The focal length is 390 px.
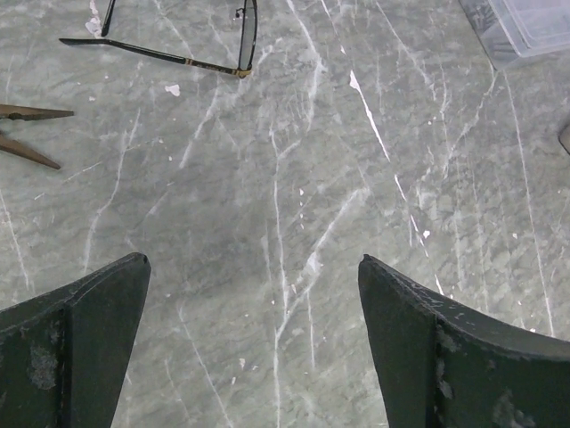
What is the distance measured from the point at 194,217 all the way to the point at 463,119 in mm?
314

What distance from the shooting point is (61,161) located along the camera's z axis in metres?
0.268

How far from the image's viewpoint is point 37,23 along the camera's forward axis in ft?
0.949

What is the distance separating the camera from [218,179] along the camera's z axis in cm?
30.7

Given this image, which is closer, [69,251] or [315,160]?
[69,251]

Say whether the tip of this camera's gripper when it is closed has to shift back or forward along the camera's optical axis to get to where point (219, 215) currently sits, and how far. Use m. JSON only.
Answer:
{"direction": "forward", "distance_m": 0.150}

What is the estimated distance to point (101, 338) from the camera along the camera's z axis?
106 millimetres

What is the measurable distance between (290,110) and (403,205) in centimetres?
13.7

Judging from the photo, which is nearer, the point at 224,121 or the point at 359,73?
the point at 224,121

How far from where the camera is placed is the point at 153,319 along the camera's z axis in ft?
0.858

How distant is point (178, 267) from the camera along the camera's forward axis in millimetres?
277

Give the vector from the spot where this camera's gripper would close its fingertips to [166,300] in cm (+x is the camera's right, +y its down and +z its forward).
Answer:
(-7.1, 4.2, 11.9)

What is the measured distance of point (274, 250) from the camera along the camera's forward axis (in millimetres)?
307

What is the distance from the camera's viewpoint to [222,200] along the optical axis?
303 millimetres

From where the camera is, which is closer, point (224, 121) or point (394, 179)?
point (224, 121)

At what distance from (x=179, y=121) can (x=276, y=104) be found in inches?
3.52

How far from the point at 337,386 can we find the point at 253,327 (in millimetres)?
81

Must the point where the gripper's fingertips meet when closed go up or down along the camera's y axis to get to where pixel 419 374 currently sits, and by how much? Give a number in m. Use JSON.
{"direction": "down", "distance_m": 0.019}

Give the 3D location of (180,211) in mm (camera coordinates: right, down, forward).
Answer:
(-80, -2, 289)

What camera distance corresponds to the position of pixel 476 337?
7.3cm

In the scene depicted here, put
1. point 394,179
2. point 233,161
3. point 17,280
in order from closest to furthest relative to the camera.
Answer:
point 17,280, point 233,161, point 394,179

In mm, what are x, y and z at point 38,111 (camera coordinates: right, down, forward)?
(-176, -73, 264)

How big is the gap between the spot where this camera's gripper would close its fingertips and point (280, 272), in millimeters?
158

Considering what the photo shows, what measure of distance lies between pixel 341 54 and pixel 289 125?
0.107 m

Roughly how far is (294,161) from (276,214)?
2.04 inches

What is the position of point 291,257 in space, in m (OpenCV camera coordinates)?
(0.005, 0.035, 0.311)

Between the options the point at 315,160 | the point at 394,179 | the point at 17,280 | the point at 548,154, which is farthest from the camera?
the point at 548,154
